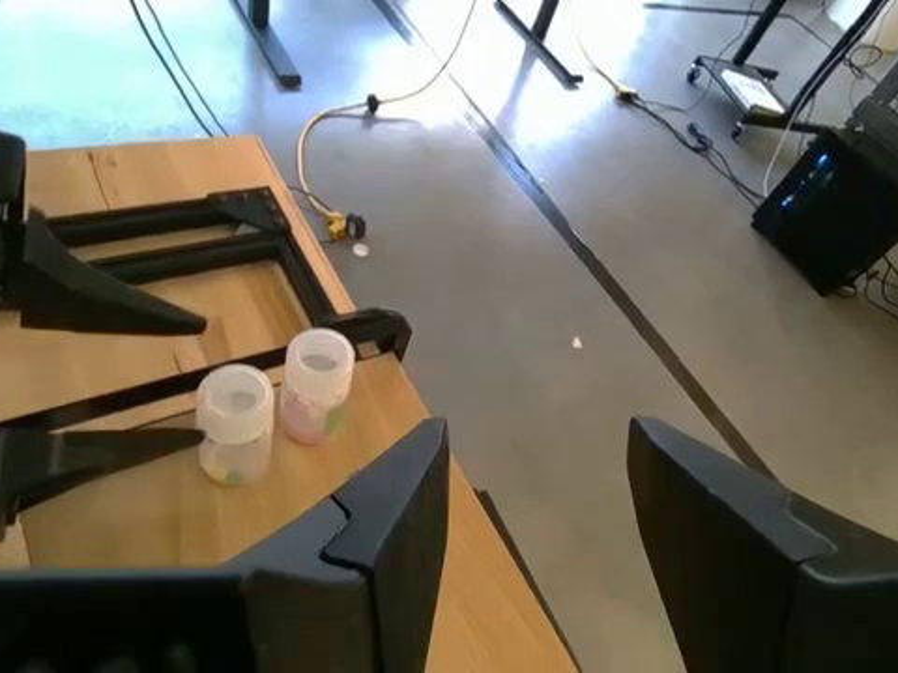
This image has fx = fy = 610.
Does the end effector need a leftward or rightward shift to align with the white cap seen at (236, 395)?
To bring the tool in line with the white cap seen at (236, 395), nudge it left.
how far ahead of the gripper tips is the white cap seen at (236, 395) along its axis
Looking down the gripper's axis, the fingertips are behind the white cap seen at (236, 395) by 16.5 centimetres.
